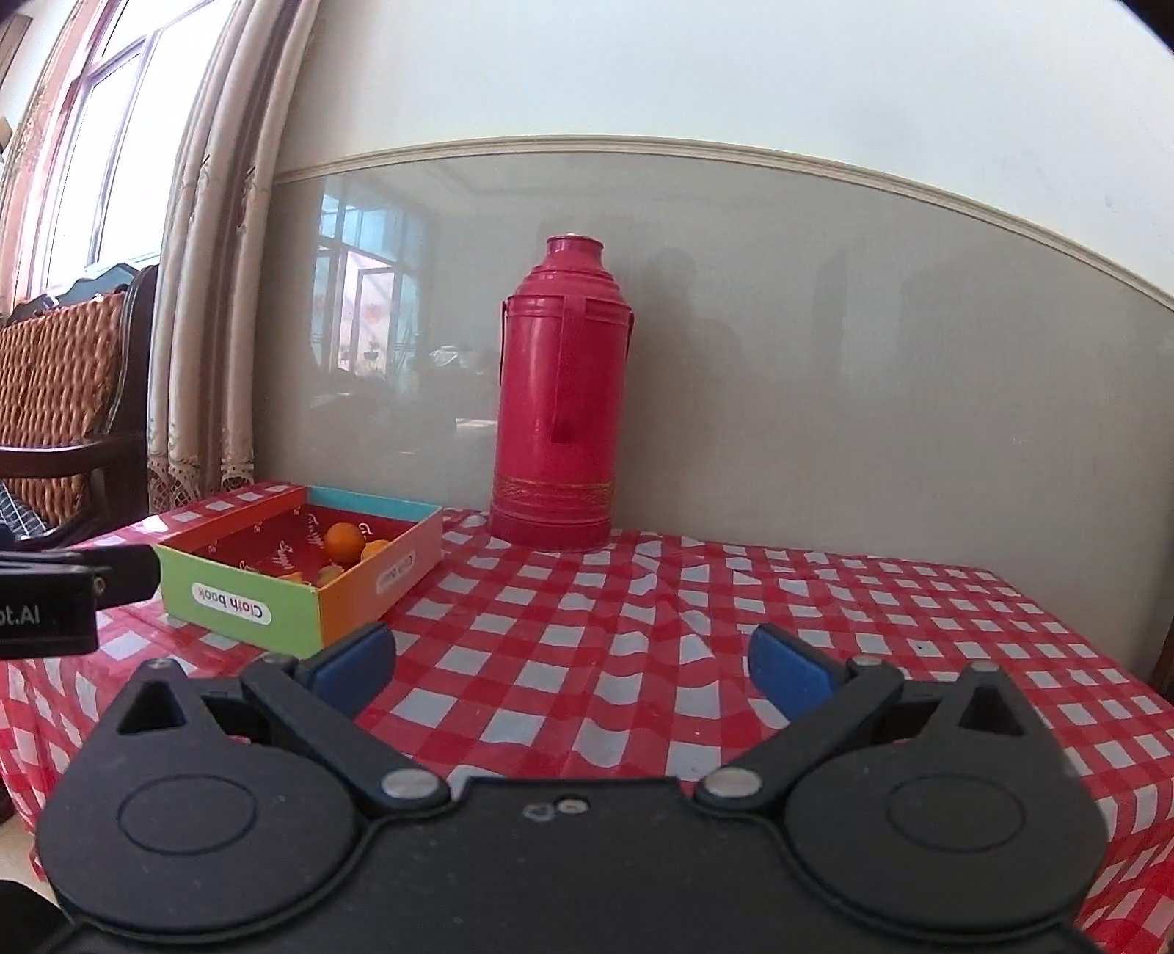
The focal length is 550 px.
Operator: Width of the red flask greater than 8 cm? Format: JSON
Robot: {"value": true}
Operator: When you look at this picture and think about how far things are from the camera, which would you say is nearer, the box or the orange @ x=344, y=541? Format: JSON
Robot: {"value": "box"}
Operator: What's the distance between the orange @ x=344, y=541 and the red flask @ x=569, y=319 in cm? No need to be exact. Format: JSON
Robot: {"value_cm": 32}
